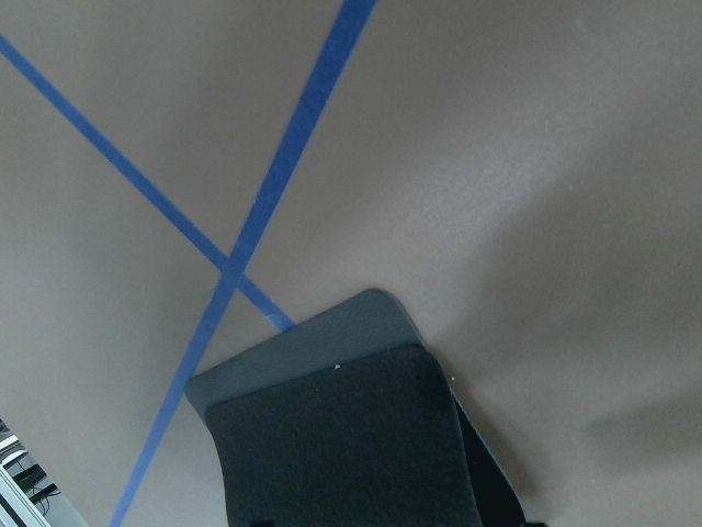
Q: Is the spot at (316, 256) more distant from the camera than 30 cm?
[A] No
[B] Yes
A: [A]
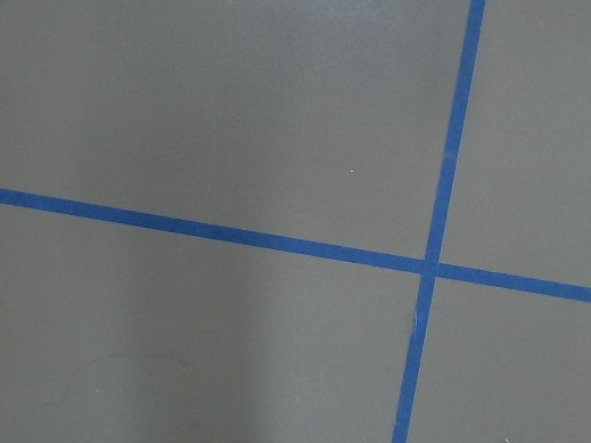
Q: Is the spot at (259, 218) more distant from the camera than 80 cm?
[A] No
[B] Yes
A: [A]
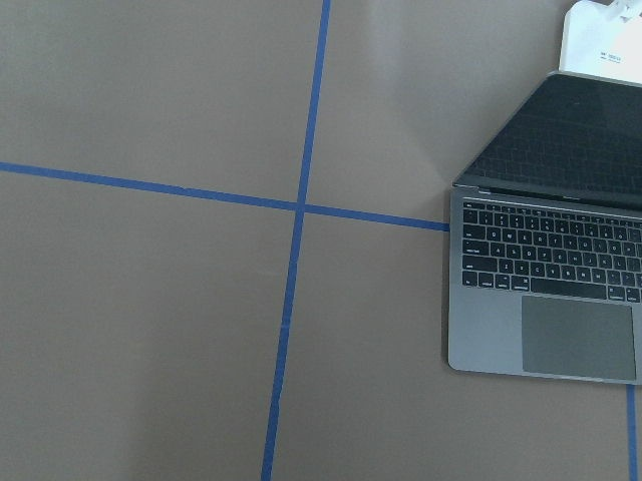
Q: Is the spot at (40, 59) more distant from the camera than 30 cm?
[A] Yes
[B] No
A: [A]
